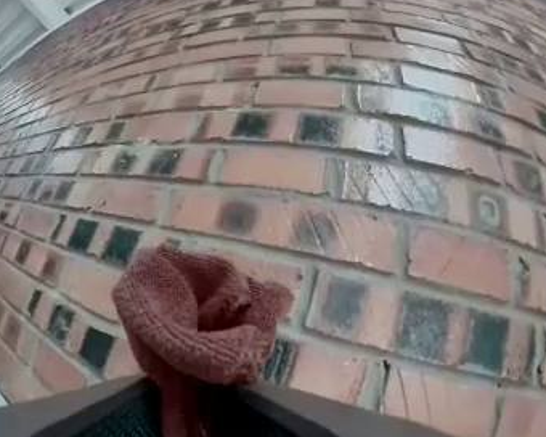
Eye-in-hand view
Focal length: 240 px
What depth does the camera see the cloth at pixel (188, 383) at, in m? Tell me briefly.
From where the picture was taken, the cloth at pixel (188, 383) is about 0.071 metres away.
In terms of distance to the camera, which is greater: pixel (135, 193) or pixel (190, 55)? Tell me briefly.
Comparing pixel (135, 193) with pixel (190, 55), the object at greater depth is pixel (190, 55).
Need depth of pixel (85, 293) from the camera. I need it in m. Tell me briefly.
From the lens, pixel (85, 293) is about 0.225 metres away.
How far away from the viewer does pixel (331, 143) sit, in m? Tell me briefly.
The estimated depth of pixel (331, 143) from the camera is 0.280 metres.
